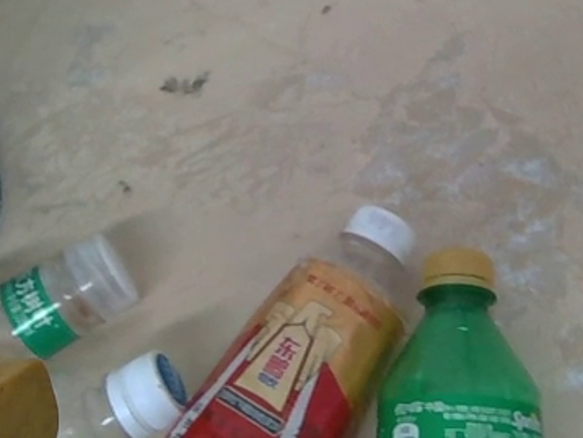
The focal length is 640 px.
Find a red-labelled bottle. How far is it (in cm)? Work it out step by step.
Location: (298, 385)
Edges: (242, 331), (367, 402)
Span in the image = sqrt((367 - 242)**2 + (402 - 331)**2) = 144 px
True span ~ 5.5 cm
Distance from the camera = focal length * true span / span in the image = 640 * 5.5 / 144 = 24.4 cm
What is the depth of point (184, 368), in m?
0.301
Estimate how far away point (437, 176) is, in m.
0.332
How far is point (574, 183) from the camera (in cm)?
31.6
